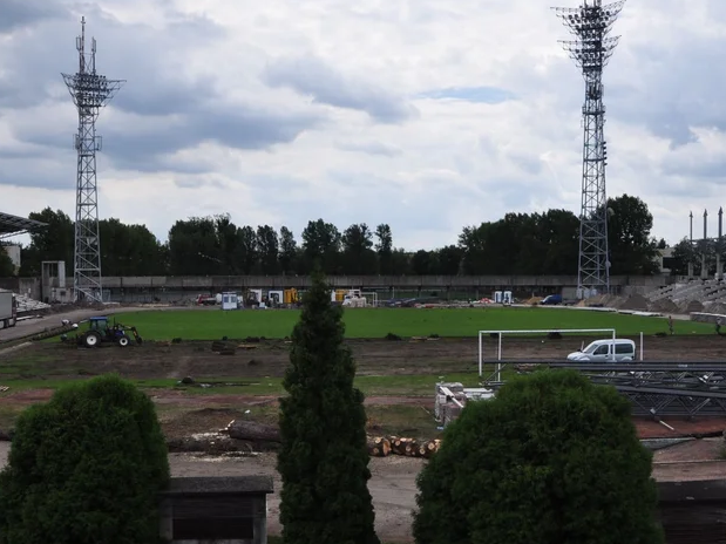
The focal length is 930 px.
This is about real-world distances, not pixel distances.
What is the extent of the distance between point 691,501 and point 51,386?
29541 millimetres

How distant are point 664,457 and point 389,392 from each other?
13283 mm

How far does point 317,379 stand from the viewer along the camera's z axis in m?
11.3

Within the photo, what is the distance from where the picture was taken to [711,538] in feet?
40.5

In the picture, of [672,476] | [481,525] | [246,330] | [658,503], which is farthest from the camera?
[246,330]

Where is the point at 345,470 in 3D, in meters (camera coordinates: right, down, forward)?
(-0.21, 2.40, 11.08)

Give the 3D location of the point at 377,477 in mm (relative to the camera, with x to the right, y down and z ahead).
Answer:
(309, 4492, 20051)

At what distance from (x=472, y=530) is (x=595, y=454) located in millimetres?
1626

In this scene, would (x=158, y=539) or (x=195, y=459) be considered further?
(x=195, y=459)

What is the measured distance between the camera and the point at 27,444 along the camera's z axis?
12112mm

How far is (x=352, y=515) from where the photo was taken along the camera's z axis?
36.6 ft

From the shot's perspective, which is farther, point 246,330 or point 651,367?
point 246,330

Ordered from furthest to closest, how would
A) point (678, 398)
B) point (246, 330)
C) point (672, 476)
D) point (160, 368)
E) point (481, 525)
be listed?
point (246, 330), point (160, 368), point (678, 398), point (672, 476), point (481, 525)

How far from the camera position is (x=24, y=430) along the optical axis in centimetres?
1218

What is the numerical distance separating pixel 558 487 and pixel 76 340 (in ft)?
161

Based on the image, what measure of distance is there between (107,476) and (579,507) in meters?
5.91

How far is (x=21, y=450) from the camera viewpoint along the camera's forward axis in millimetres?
12156

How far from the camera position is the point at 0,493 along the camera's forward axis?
40.8 feet

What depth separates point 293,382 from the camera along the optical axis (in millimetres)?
11361

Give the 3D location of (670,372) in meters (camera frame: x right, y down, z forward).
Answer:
(10.67, 3.49, 31.89)

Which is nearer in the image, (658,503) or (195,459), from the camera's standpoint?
(658,503)

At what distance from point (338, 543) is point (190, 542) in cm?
267

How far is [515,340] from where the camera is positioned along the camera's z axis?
59.7 metres
